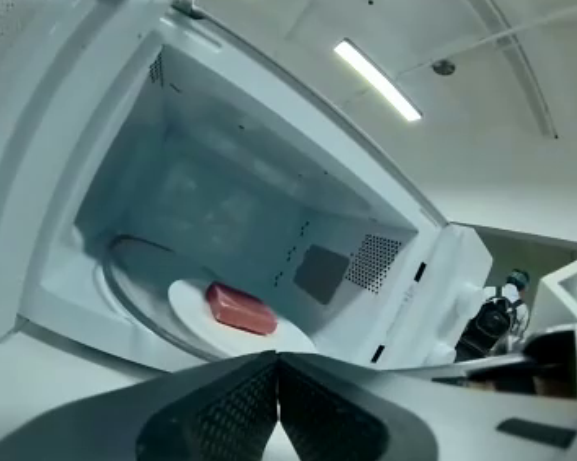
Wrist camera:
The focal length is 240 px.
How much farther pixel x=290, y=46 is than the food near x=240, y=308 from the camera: 301 cm.
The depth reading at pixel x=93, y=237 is 22 cm.
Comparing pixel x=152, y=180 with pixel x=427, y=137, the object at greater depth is pixel x=427, y=137.
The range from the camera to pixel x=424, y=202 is 24 cm.
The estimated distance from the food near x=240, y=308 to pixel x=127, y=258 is 14 cm.
